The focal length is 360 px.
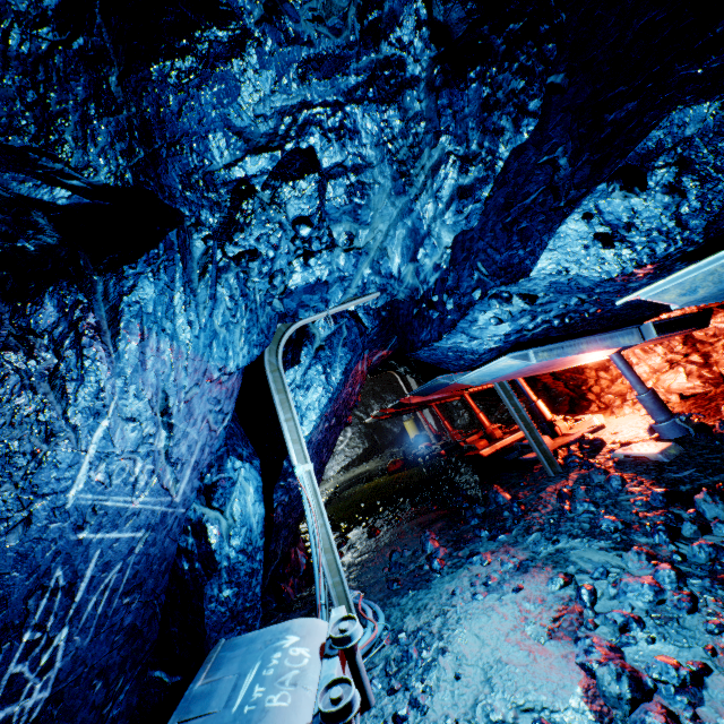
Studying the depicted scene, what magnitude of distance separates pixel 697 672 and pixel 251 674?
3026 millimetres

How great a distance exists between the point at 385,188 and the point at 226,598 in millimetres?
4253

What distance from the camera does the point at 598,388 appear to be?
8664 mm

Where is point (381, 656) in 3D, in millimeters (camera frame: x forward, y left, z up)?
(3553, -194, -2892)

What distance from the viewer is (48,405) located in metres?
1.88

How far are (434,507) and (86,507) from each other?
6433 millimetres

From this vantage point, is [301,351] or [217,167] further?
[301,351]

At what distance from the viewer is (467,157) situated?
3.21 metres

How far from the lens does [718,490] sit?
3.74 meters

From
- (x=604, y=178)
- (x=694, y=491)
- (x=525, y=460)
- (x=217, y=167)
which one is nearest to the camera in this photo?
(x=604, y=178)

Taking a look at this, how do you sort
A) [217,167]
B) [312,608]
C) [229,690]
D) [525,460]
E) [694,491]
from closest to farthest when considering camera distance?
[217,167] → [229,690] → [694,491] → [312,608] → [525,460]

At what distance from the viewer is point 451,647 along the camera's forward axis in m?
3.27

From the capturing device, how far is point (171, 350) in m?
2.76

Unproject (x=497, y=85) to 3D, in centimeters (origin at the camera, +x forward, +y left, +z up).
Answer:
(277, -104, 212)

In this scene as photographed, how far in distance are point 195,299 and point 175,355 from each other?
479 mm

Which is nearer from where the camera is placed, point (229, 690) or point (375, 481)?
point (229, 690)

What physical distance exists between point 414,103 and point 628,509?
15.6 ft

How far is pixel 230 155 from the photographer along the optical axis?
2.55 meters

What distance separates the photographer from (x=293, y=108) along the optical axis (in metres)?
2.61

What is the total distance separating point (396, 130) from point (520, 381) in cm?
620

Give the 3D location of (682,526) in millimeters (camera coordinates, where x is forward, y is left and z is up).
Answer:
(3445, -3052, -1567)

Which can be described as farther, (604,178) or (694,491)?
(694,491)

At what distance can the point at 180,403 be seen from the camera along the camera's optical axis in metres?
3.00
